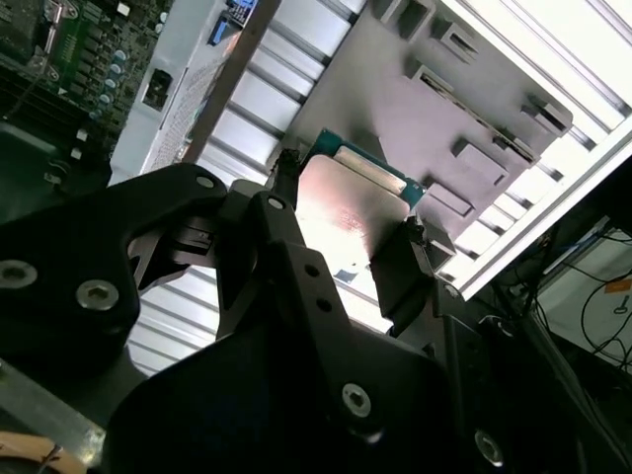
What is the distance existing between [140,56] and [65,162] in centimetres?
12.1

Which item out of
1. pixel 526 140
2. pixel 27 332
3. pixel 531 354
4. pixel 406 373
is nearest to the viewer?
pixel 27 332

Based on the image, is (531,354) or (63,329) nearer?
(63,329)

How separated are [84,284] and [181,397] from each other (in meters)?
0.025

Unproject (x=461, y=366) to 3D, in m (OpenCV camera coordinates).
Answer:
(0.031, 0.028, 0.082)

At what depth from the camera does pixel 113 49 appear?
1.041 feet

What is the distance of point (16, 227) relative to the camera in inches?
2.67

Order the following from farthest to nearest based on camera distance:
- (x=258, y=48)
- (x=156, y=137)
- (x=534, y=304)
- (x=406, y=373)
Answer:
1. (x=534, y=304)
2. (x=258, y=48)
3. (x=156, y=137)
4. (x=406, y=373)

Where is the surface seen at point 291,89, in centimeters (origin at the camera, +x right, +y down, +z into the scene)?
(-2.0, -13.2, 35.5)

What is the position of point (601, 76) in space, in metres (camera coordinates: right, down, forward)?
(0.257, -0.142, 0.346)

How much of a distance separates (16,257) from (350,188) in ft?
0.339

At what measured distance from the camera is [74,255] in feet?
0.225

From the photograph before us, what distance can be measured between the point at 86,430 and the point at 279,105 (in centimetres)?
34.0

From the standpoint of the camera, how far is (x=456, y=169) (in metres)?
0.388

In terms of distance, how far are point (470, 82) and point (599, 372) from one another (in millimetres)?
1846

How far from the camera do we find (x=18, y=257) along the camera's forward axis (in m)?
0.063

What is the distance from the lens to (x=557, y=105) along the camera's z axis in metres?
0.345

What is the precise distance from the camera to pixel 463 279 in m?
0.473

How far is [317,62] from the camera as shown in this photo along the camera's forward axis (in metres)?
0.342

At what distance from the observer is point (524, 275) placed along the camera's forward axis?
140.8 cm

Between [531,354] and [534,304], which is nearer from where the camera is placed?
[531,354]

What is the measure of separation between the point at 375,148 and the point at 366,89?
56 mm

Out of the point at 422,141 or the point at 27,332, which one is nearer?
the point at 27,332
